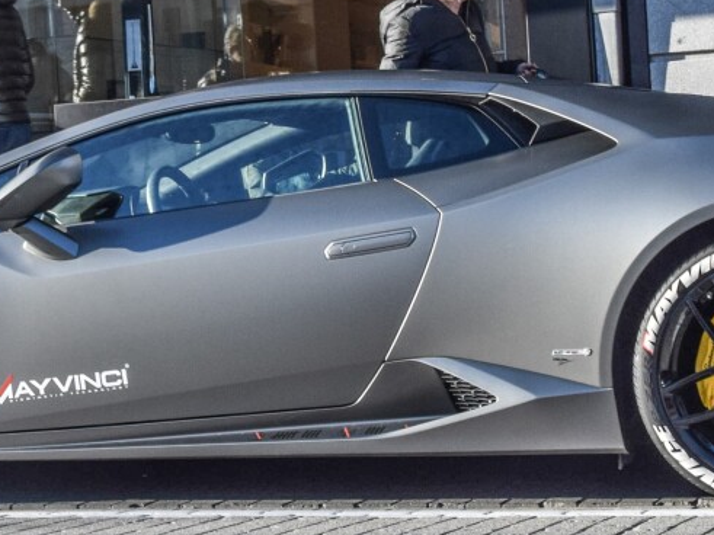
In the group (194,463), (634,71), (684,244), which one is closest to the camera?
(684,244)

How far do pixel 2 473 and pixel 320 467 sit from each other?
1.20 metres

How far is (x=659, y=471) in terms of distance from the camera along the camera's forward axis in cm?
676

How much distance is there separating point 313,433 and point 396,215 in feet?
2.29

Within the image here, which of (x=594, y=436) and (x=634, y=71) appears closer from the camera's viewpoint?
(x=594, y=436)

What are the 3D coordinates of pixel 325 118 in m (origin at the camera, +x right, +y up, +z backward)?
(-0.10, 0.46, -6.54)

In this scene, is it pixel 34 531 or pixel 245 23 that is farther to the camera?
pixel 245 23

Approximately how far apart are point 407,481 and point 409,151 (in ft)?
3.82

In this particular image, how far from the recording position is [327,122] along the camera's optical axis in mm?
6532

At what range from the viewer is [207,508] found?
6.55m

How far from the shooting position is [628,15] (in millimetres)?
12218

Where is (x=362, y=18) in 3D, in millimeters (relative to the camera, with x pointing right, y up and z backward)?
(35, 1518, -12784)

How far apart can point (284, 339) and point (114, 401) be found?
0.61m

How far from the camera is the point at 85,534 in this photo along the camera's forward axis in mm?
6090

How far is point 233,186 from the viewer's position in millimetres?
6554

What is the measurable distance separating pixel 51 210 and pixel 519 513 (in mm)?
1831

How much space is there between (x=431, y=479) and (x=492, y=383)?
94 cm

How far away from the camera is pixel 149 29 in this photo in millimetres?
13303

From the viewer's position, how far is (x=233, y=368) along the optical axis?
6307 millimetres

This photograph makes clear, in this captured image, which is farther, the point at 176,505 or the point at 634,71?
the point at 634,71

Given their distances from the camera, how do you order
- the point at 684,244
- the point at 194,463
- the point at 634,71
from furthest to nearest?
the point at 634,71 → the point at 194,463 → the point at 684,244

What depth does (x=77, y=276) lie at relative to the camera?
21.3 feet

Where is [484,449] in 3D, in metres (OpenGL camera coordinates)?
(0.37, -0.53, -6.13)
